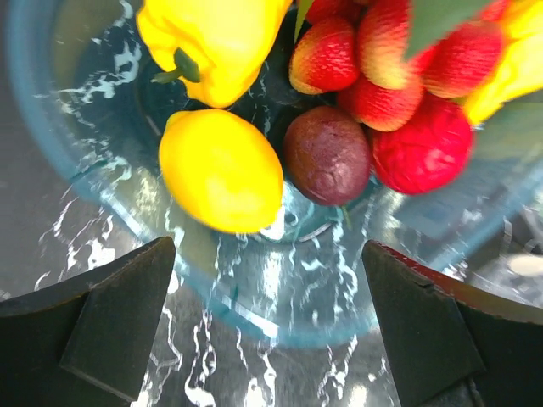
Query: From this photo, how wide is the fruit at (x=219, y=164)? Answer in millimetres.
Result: I'd say 70 millimetres.
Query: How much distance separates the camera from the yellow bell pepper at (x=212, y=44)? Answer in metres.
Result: About 0.160 metres from the camera.
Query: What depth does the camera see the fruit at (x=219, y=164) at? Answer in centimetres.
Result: The camera is 17.8 centimetres from the fruit at (x=219, y=164).
